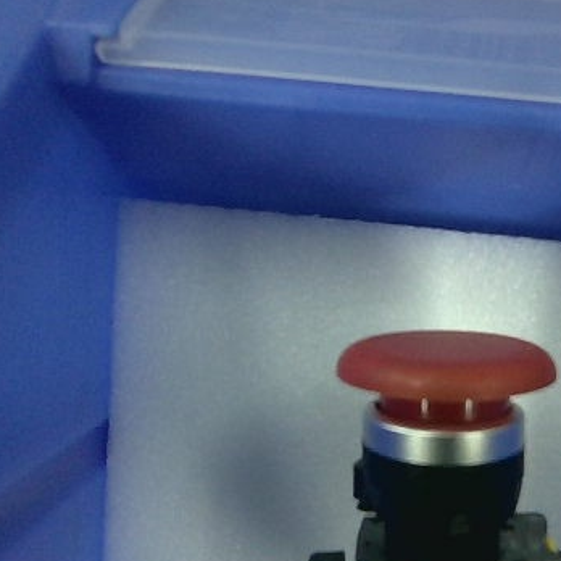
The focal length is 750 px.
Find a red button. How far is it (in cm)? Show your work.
Pixel: (434, 376)
Edges: (340, 378), (553, 378)
Size in the image = 553 − 340 = 213 px
True size ≈ 4.0 cm
Depth = focal length × true size / size in the image = 750 × 4.0 / 213 = 14.1 cm
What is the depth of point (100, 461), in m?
0.177
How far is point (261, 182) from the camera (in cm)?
16.2
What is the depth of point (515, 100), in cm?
13.1
